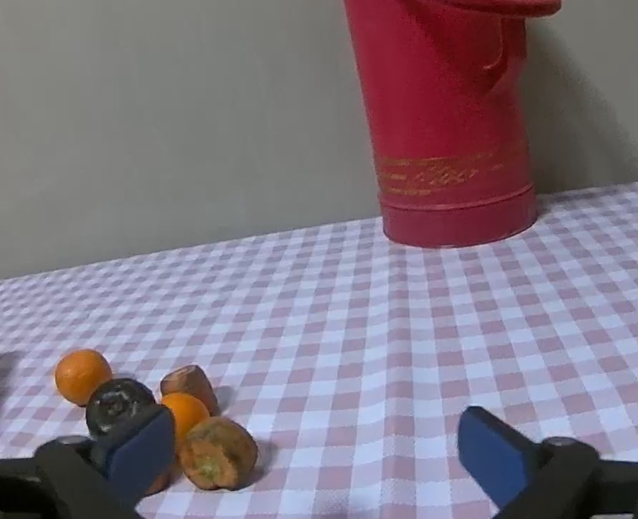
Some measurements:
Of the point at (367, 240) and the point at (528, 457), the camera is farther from the point at (367, 240).
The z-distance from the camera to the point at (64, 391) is 310 mm.
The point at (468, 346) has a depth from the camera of 303 mm.
